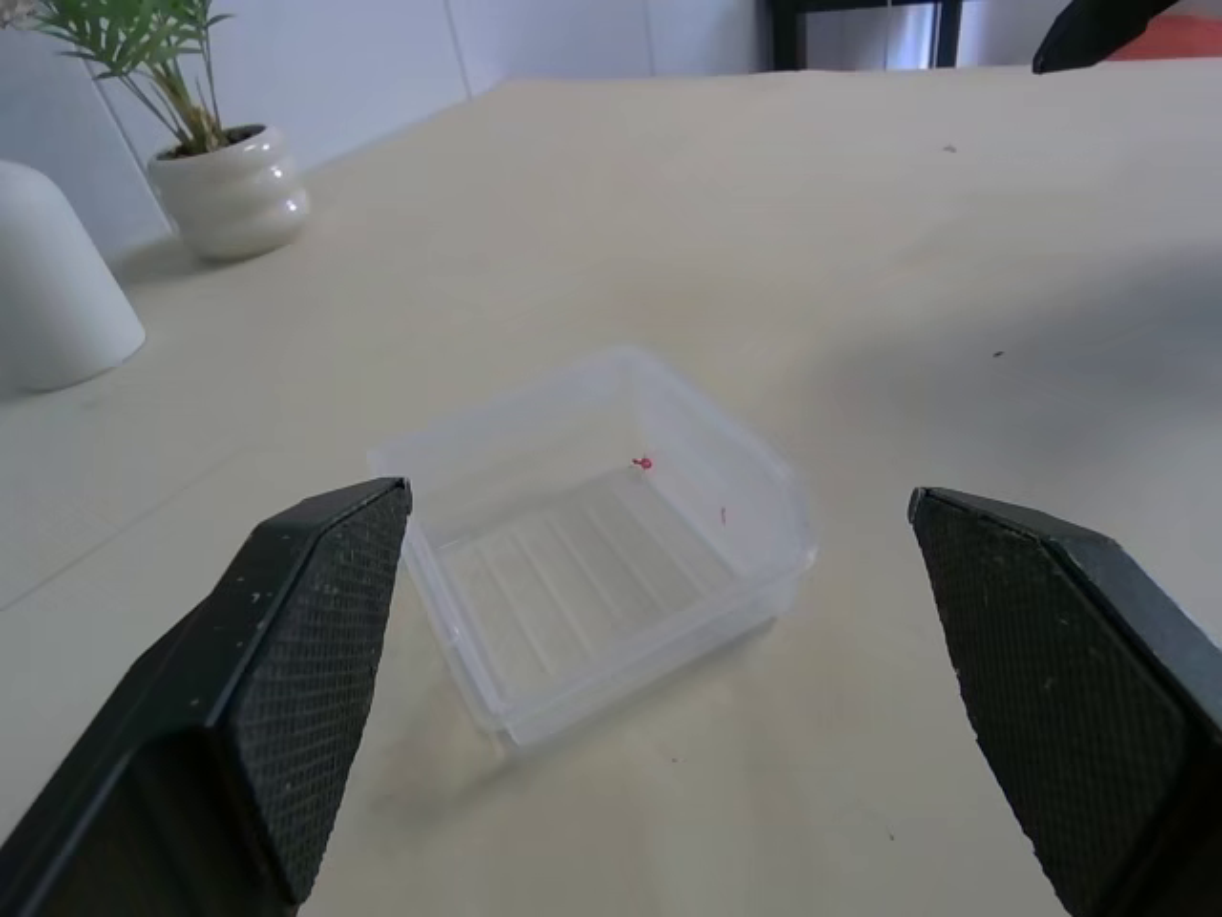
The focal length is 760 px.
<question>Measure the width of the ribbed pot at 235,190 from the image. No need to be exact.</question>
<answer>About 10 cm, judging by the image.</answer>
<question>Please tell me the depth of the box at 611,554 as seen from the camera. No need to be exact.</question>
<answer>Somewhere near 25 cm.</answer>
